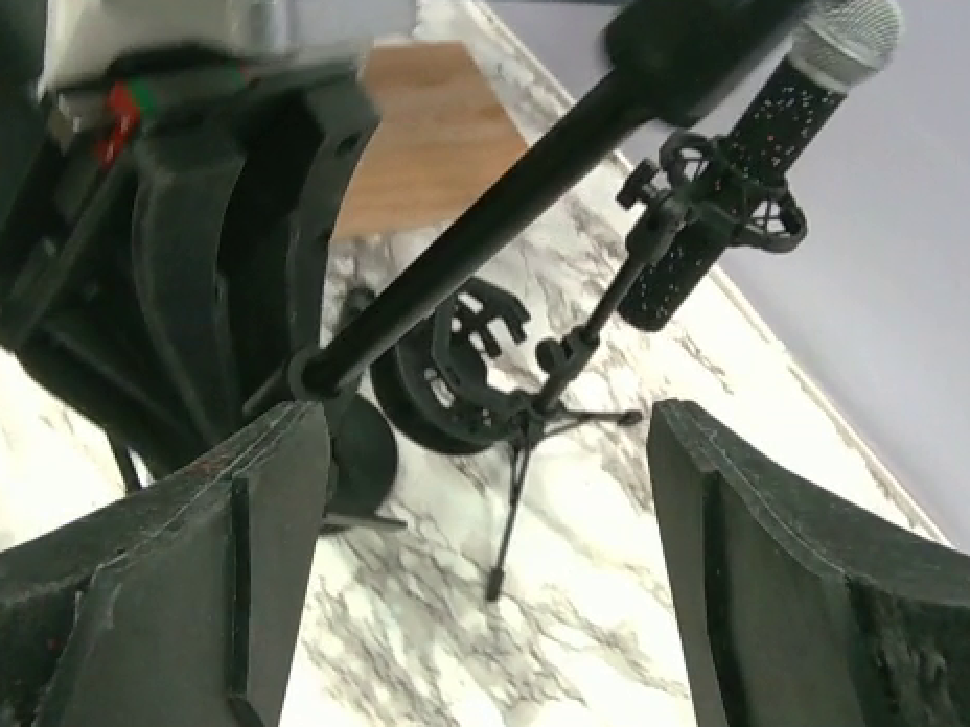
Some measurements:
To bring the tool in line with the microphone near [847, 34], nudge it right.
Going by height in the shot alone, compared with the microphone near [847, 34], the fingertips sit lower.
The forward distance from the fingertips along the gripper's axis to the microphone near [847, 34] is 27.7 cm.
